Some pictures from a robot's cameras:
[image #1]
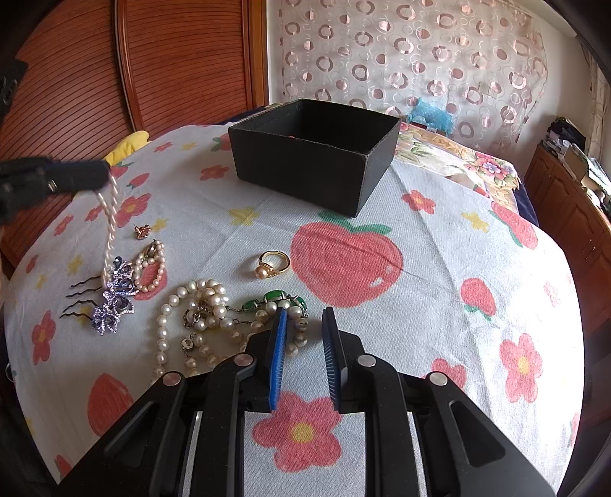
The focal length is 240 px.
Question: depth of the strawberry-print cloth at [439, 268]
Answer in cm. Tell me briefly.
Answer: 15.2 cm, roughly.

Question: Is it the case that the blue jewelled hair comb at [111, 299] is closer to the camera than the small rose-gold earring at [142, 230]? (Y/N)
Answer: Y.

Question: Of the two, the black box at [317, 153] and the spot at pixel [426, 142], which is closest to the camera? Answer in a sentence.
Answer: The black box at [317, 153] is closer to the camera.

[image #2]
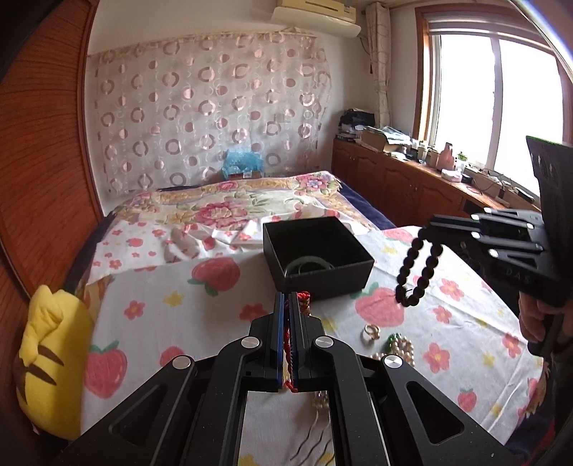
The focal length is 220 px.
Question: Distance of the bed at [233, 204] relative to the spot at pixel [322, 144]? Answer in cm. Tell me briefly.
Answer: ~143.1 cm

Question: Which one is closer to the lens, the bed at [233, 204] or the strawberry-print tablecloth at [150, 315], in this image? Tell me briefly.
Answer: The strawberry-print tablecloth.

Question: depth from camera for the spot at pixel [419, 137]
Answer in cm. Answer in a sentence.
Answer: The spot at pixel [419, 137] sits about 155.9 cm away.

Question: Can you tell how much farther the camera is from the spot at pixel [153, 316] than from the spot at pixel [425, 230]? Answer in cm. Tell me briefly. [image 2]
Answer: 8.7 cm, approximately.

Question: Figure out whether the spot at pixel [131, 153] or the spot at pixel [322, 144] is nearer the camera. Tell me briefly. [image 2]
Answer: The spot at pixel [131, 153], it seems.

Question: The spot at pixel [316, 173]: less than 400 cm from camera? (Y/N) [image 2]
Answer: Y.

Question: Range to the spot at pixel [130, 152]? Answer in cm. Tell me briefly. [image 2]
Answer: 149.9 cm or so.

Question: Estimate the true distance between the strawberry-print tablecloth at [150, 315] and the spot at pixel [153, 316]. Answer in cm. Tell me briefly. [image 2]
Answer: Roughly 0.4 cm in a straight line.

